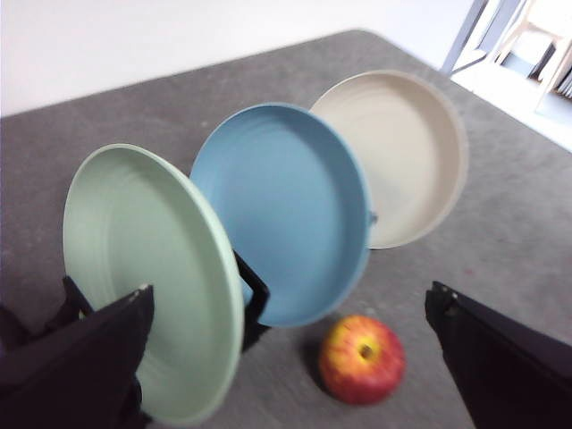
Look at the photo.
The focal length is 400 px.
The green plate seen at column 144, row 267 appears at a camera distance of thirty-two centimetres.
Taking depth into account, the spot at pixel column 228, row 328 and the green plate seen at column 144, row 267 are eleven centimetres apart.
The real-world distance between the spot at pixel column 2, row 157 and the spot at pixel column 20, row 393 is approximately fifty-one centimetres.
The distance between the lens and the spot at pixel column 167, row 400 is thirty centimetres.
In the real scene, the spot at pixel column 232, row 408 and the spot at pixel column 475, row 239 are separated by thirty-nine centimetres, point to point.
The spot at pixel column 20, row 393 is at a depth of seven centimetres.
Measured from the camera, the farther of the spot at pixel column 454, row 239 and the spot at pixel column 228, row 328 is the spot at pixel column 454, row 239.
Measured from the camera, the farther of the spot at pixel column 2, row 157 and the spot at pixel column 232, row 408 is the spot at pixel column 2, row 157.
